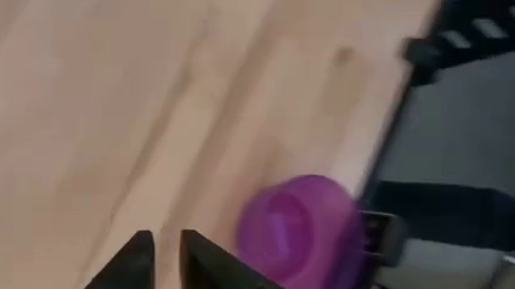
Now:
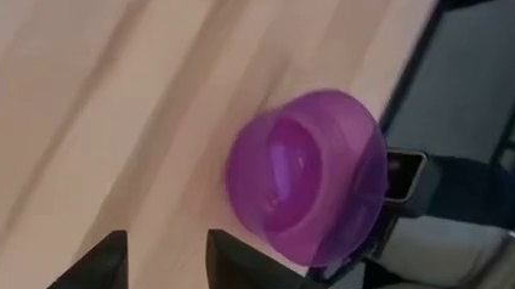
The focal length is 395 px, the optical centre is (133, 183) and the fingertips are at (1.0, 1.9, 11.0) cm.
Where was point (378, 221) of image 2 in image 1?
[362, 269]
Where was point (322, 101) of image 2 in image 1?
[309, 180]
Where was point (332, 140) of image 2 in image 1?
[320, 208]
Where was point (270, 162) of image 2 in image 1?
[271, 225]
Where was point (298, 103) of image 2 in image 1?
[290, 183]
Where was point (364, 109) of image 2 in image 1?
[343, 189]
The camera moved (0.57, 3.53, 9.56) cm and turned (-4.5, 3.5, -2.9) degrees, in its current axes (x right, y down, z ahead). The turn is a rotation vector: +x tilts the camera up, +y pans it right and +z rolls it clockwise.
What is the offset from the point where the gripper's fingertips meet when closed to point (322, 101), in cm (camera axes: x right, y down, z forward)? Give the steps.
Same point in image 1: (309, 180)
Lens distortion: small
Corrected for the turn = (309, 180) rotated by (4.5, -3.5, 2.9) degrees = (282, 157)
Shift in y = 157 - 101 = 56 px
Pixels from centre = 157 - 183 = -26 px
Depth = (focal length · move down - pixels from centre · move ahead) / shift = (395 · 3.53 - (-26) · 9.56) / 56 = (1394.35 - (-248.56)) / 56 = 1642.91 / 56 = 29.3 cm
Right of the camera ≈ 14.2 cm
Down from the camera ≈ -6.2 cm
From the fingertips = (right, down, depth) - fingertips = (14.2, -6.2, 29.3) - (1.0, 1.9, 11.0) = (13.2, -8.1, 18.3) cm
Between the fingers? no
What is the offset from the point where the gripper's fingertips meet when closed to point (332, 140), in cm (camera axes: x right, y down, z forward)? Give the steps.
Same point in image 1: (320, 208)
Lens distortion: small
Corrected for the turn = (320, 208) rotated by (4.5, -3.5, 2.9) degrees = (290, 185)
Shift in y = 185 - 140 = 45 px
Pixels from centre = 185 - 183 = 2 px
Depth = (focal length · move down - pixels from centre · move ahead) / shift = (395 · 3.53 - 2 · 9.56) / 45 = (1394.35 - 19.12) / 45 = 1375.23 / 45 = 30.6 cm
Right of the camera ≈ 15.6 cm
Down from the camera ≈ -3.4 cm
From the fingertips = (right, down, depth) - fingertips = (15.6, -3.4, 30.6) - (1.0, 1.9, 11.0) = (14.6, -5.3, 19.6) cm
Between the fingers? no
